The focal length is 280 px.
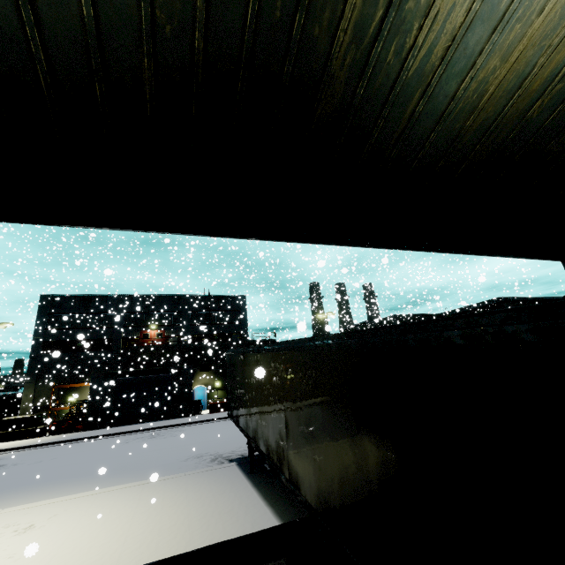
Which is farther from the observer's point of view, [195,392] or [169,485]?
[195,392]

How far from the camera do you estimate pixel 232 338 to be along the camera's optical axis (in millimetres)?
39688

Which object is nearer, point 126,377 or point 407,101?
point 407,101

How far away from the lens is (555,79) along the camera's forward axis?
3.96 metres

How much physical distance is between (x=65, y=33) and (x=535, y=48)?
537 centimetres

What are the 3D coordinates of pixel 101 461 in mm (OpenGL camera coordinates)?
(-9087, -8998, -14219)

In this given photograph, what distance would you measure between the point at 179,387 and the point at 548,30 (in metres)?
31.6

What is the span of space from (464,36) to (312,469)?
6342mm

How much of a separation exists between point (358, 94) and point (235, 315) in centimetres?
3897

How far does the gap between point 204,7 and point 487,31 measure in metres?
3.26

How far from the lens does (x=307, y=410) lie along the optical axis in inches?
191

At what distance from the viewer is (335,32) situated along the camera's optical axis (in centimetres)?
304

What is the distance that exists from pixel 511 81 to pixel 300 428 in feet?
20.3

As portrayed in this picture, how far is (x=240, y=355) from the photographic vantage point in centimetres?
1012

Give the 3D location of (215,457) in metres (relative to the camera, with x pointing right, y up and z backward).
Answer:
(-2.99, -7.85, -12.66)

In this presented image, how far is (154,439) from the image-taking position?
747 inches

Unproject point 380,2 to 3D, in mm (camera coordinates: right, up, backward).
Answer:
(1022, 2911, -2934)

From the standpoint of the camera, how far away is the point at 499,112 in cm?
416

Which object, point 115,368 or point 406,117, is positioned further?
point 115,368

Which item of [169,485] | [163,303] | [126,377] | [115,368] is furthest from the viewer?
[163,303]

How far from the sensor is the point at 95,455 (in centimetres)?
1562

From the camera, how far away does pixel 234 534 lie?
5.64 metres

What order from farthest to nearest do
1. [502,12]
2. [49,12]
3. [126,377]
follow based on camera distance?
[126,377], [502,12], [49,12]
